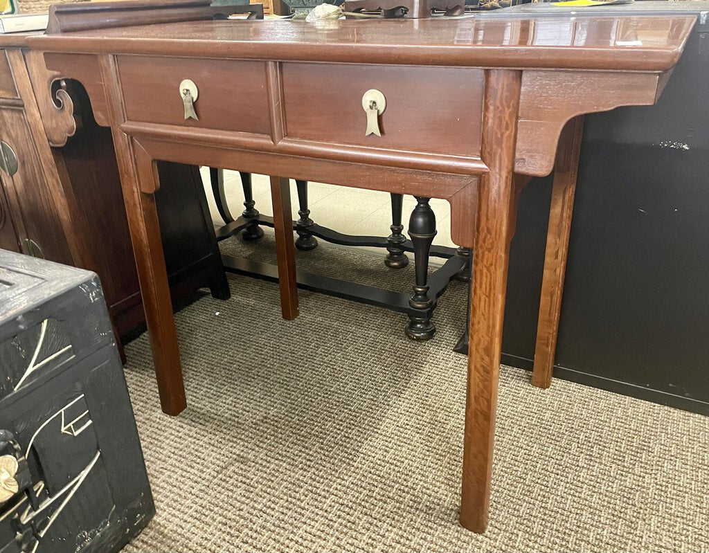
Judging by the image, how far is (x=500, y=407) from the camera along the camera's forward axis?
1354 millimetres

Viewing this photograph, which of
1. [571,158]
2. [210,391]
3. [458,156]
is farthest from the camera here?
[210,391]

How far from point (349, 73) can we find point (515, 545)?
2.68 ft

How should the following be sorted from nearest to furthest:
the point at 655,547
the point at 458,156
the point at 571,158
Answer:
the point at 458,156, the point at 655,547, the point at 571,158

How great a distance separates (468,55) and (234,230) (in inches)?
63.5

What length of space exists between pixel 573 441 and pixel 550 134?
76cm

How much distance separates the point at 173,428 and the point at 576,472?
86 cm

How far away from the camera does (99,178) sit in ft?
4.66

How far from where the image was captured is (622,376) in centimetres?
136

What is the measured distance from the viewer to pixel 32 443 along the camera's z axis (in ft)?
2.77

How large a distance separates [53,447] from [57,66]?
2.27 ft

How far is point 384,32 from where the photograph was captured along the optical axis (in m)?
0.95

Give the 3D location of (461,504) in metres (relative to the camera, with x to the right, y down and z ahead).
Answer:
(0.19, 0.40, 1.03)

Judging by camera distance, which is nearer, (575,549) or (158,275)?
(575,549)

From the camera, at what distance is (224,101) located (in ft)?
3.08

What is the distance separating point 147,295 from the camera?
1.22 metres

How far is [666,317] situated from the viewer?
1.25 meters

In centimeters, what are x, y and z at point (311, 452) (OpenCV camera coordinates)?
(-9, 37, 123)

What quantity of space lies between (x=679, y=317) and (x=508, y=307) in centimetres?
36

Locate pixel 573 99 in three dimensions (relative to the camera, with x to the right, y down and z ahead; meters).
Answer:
(0.26, -0.21, 0.70)

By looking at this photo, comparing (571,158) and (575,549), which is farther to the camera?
(571,158)

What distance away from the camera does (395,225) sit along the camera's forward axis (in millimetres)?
2029

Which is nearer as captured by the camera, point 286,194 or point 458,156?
point 458,156
